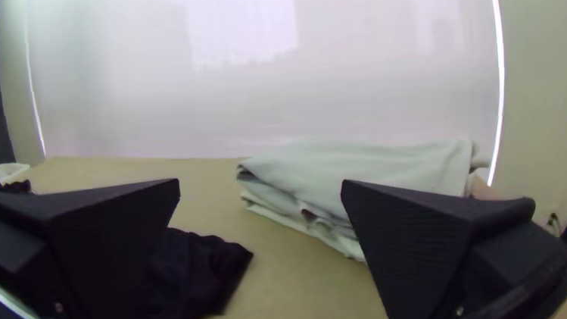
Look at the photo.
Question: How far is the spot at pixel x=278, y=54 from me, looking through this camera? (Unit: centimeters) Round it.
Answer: The spot at pixel x=278, y=54 sits about 61 cm away.

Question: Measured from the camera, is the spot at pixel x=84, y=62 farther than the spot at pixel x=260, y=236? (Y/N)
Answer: Y

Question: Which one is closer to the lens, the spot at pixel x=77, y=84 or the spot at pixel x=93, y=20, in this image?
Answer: The spot at pixel x=93, y=20 is nearer the lens.

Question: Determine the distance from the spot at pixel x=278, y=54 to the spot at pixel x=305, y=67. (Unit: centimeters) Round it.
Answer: 8 cm

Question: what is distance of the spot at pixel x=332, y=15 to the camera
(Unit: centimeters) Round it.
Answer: 56 cm, roughly.

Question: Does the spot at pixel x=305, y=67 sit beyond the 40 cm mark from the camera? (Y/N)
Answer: Y

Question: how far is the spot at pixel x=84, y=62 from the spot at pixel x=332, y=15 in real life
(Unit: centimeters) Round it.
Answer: Roughly 85 cm.

